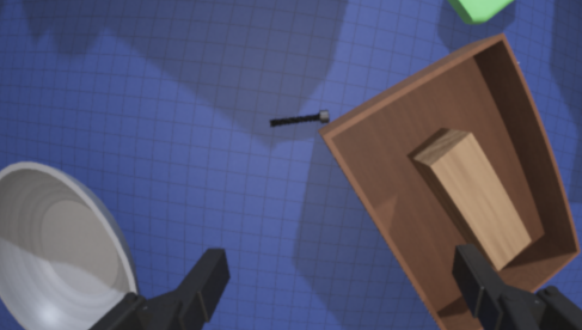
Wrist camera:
- camera range gap the bolt at 304,118 over the block at 471,194 (inches): 1.0
- the bolt at 304,118 distance from the tray at 410,203 (inches): 2.6
- depth reading for the point at 461,14 (inches): 5.7
- sensor-to-point at 379,140 distance (inches): 6.2
- the bowl at 53,252 z-depth (inches): 6.7
- Euclidean the block at 471,194–the bowl at 53,252 (inches): 8.9
